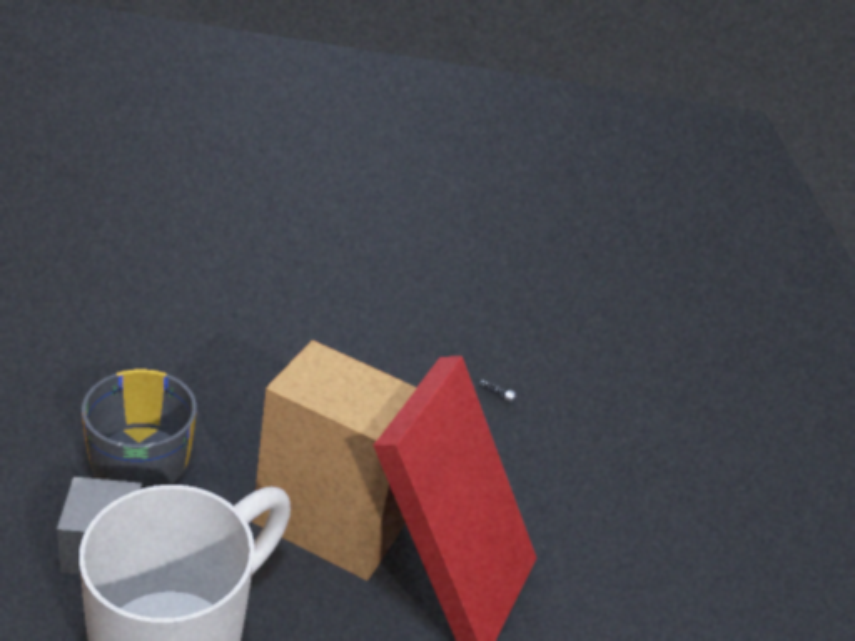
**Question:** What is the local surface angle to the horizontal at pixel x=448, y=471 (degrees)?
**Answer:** 58

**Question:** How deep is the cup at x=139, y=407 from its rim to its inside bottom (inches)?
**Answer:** 1.6

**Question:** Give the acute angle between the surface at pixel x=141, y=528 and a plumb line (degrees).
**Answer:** 1

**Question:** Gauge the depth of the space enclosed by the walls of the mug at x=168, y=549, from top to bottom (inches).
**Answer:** 2.9

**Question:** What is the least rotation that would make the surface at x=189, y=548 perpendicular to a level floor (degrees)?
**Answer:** 2

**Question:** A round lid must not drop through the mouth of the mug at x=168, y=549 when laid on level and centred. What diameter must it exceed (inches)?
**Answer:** 2.7

